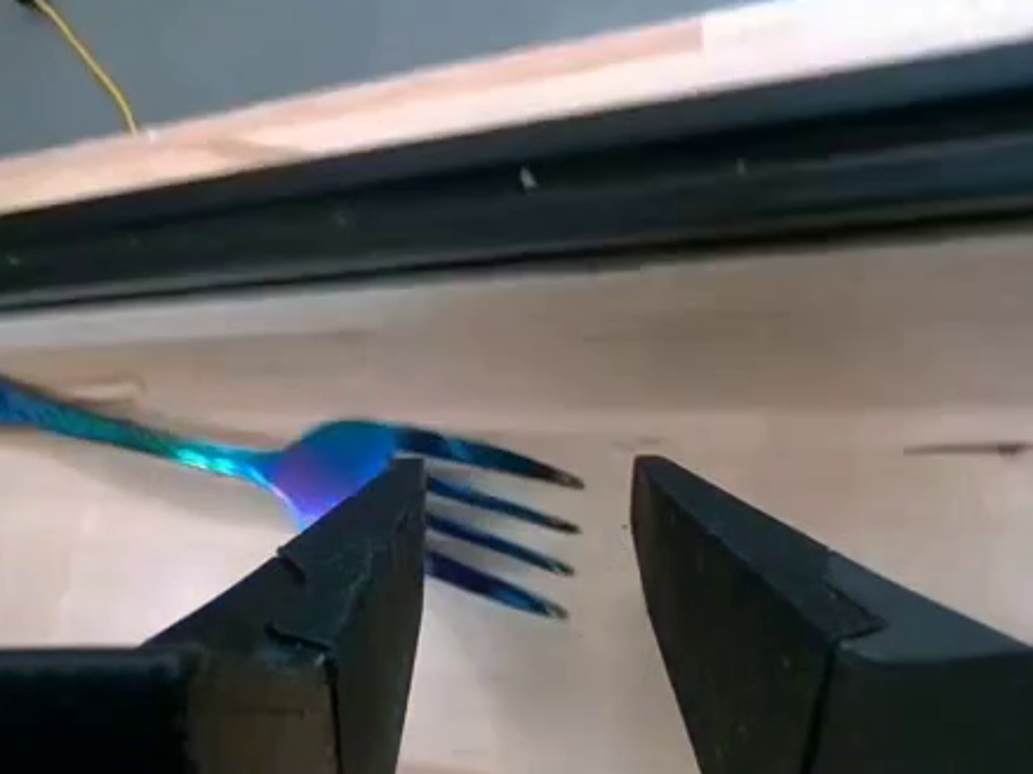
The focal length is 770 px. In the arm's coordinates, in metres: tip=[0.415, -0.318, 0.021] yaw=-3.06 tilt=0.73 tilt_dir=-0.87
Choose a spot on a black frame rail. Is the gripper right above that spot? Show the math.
Black frame rail: at (476, 194)
Spot straight below the gripper: (577, 492)
Error right in the picture ~ -0.009 m
Error up in the picture ~ 0.046 m
Picture right, in the arm's axes = (cos(yaw), sin(yaw)) = (cos(-3.06), sin(-3.06)) = (-0.997, -0.082)
Picture up, in the arm's axes = (-sin(yaw), cos(yaw)) = (0.082, -0.997)
Move = error right * picture right + error up * picture up = -0.009 * (-0.997, -0.082) + 0.046 * (0.082, -0.997) = (0.013, -0.045) m
Goal = tip + move = (0.415, -0.318) + (0.013, -0.045) = (0.428, -0.363) m
Distance to move = sqrt(0.013**2 + (-0.045)**2) = 0.047 m
Lined up (within 0.02 m)? 0.047 >= 0.02, so no
